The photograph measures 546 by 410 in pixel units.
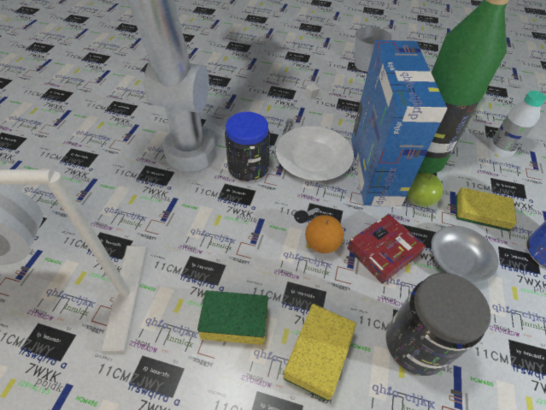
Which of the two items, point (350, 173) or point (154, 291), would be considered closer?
point (154, 291)

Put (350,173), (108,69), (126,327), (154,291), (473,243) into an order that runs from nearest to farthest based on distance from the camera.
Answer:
(126,327) < (154,291) < (473,243) < (350,173) < (108,69)

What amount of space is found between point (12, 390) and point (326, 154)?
60.0cm

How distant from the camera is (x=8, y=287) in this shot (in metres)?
0.554

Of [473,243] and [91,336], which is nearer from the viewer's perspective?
[91,336]

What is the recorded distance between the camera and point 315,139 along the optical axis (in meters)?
0.760

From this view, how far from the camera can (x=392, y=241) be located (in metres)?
0.587

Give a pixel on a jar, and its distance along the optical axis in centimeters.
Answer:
[247, 145], 62.3 centimeters

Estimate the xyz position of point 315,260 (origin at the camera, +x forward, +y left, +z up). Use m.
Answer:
(0.594, -0.067, -0.087)

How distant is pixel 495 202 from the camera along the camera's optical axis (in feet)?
2.116

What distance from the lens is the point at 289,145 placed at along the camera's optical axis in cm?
74.2

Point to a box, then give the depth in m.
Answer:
[395, 121], 0.520 m

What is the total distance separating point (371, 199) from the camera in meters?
0.652

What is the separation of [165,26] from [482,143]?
0.641 meters

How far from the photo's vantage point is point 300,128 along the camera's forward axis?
76.4 cm

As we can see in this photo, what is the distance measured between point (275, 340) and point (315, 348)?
64 mm

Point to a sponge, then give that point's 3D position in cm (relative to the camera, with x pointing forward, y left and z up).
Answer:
(485,209), at (63.5, -35.5, -0.7)

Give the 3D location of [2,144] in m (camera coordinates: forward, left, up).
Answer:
(0.737, 0.526, 0.118)

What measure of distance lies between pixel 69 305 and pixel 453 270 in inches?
22.43

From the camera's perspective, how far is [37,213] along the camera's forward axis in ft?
1.501
